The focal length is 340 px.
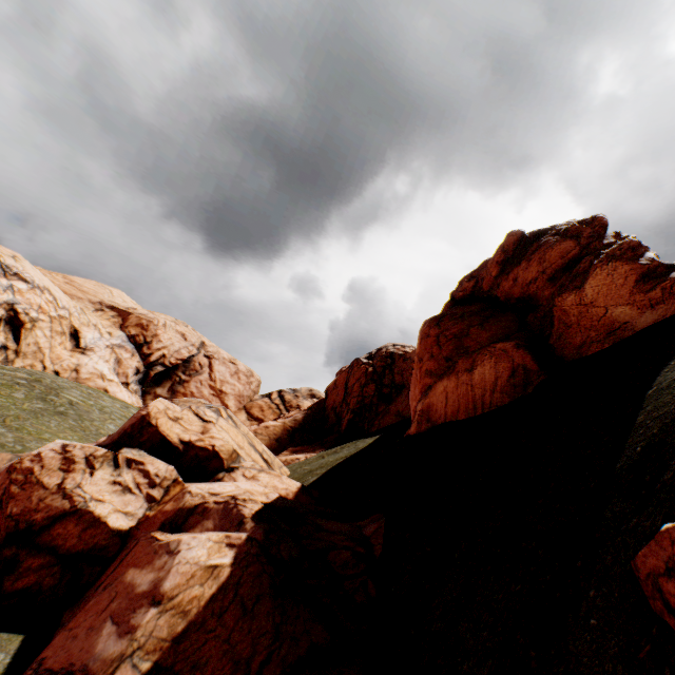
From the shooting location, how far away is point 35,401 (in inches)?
1049

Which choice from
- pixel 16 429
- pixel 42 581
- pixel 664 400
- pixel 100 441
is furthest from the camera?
pixel 16 429

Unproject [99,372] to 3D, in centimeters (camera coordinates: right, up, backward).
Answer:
(-3079, -457, -4369)

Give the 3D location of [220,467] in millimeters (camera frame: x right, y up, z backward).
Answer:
(-5590, -6247, -16188)

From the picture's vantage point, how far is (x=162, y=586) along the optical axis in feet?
23.4

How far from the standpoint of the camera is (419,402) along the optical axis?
16969mm

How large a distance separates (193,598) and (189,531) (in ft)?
11.5

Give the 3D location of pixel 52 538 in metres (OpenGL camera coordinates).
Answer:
(-8.86, -6.24, -10.48)

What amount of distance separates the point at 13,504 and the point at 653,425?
56.0 ft

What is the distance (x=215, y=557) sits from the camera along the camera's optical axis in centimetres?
800

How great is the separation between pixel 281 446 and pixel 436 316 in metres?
22.5

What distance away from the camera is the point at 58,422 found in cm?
2475

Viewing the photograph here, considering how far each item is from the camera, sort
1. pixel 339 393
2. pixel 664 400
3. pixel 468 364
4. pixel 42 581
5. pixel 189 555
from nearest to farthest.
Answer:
pixel 664 400 < pixel 189 555 < pixel 42 581 < pixel 468 364 < pixel 339 393

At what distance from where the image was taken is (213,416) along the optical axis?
19219 mm

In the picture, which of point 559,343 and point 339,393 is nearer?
point 559,343

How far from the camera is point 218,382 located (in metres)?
62.3

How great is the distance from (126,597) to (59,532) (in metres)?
5.00

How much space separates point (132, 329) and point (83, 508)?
159ft

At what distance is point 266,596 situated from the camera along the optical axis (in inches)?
290

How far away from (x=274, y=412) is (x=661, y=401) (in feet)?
200

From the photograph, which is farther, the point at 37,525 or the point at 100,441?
the point at 100,441

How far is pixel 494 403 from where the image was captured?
1367 cm
